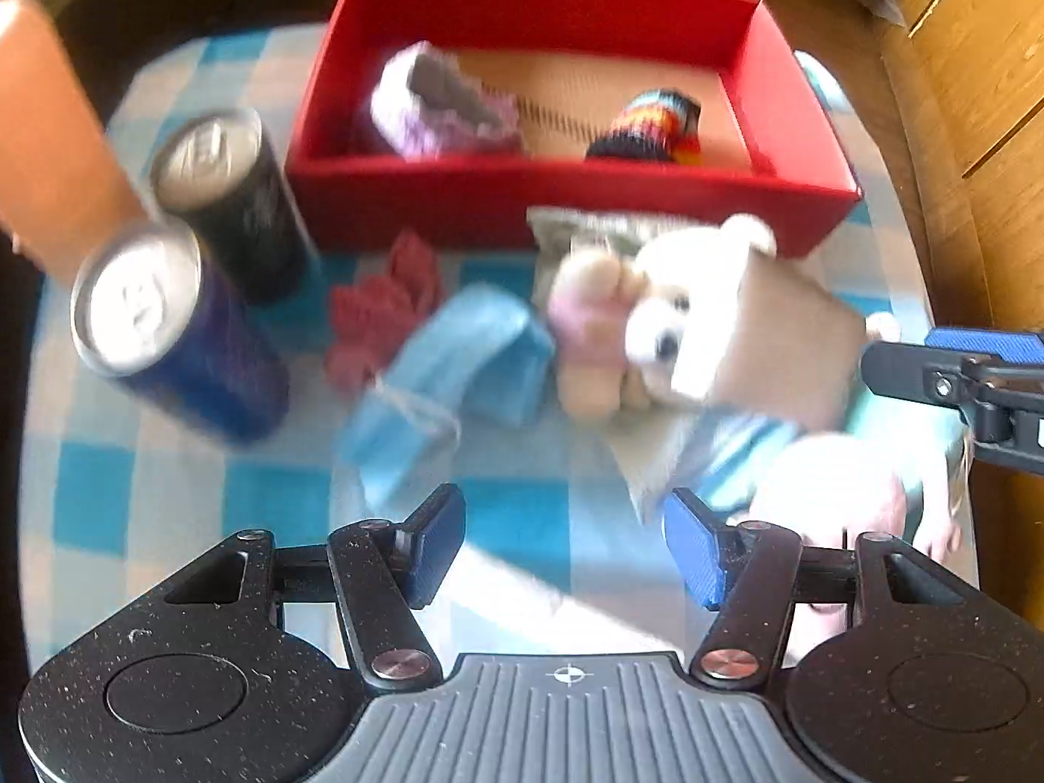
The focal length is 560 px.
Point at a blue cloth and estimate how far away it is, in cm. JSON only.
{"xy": [457, 373], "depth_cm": 21.2}
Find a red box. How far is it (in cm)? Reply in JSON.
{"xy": [570, 183], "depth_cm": 23.3}
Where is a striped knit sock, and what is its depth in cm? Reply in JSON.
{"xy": [657, 125], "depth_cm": 26.6}
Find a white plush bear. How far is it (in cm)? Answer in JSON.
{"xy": [667, 314], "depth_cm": 21.8}
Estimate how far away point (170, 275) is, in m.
0.139
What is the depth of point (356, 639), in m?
0.064
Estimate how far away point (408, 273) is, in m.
0.231
